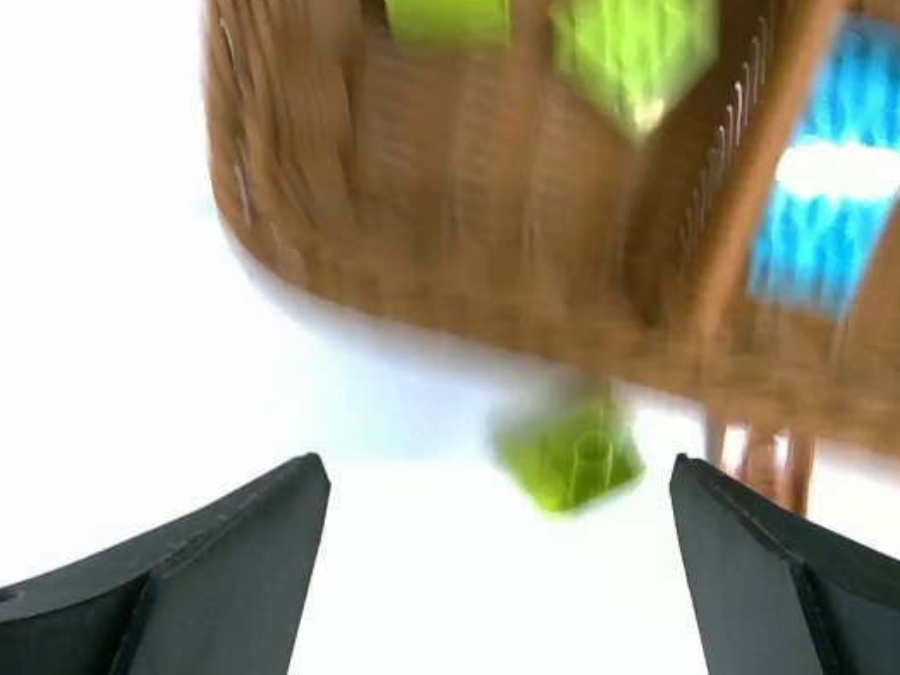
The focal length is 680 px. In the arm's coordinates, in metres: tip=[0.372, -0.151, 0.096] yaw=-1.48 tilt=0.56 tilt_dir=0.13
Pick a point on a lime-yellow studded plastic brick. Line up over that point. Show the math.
Lime-yellow studded plastic brick: at (438, 9)
Going straight down, the gripper lands at: (511, 363)
Offset right in the image: about -0.017 m
Offset up in the image: about 0.104 m
Image right, in the arm's axes = (cos(yaw), sin(yaw)) = (cos(-1.48), sin(-1.48)) = (0.091, -0.996)
Image up, in the arm's axes = (-sin(yaw), cos(yaw)) = (0.996, 0.091)
Move = offset right * image right + offset up * image up = -0.017 * (0.091, -0.996) + 0.104 * (0.996, 0.091) = (0.102, 0.026) m
Target = tip + move = (0.372, -0.151) + (0.102, 0.026) = (0.474, -0.125) m
Length of the move = sqrt(0.102^2 + 0.026^2) = 0.105 m
Lined up already (within 0.02 m)? 0.105 >= 0.02, so no
